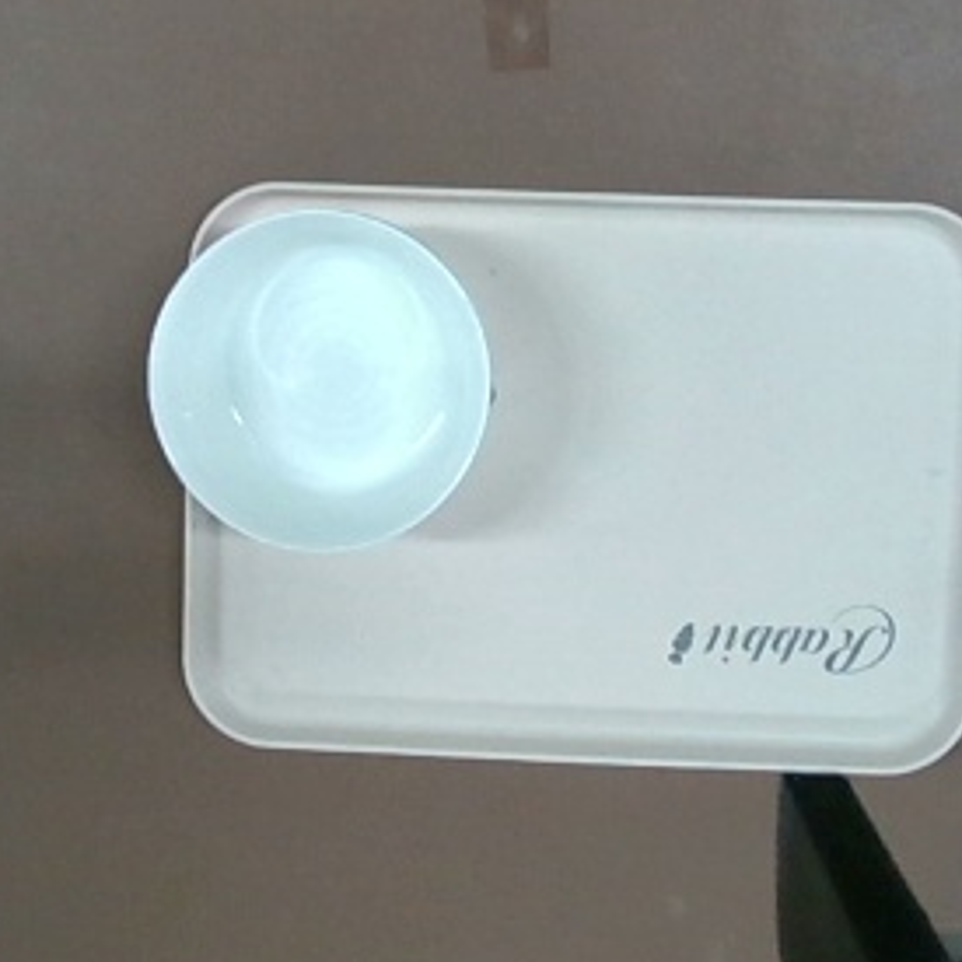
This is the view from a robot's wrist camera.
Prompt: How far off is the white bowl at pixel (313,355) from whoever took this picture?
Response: 50.7 centimeters

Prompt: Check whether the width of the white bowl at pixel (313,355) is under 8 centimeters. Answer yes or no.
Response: no

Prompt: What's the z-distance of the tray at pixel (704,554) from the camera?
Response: 52.3 centimeters

